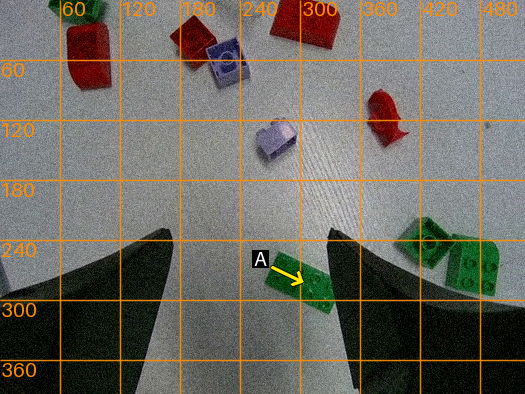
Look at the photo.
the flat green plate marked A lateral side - right
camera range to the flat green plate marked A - 29 centimeters
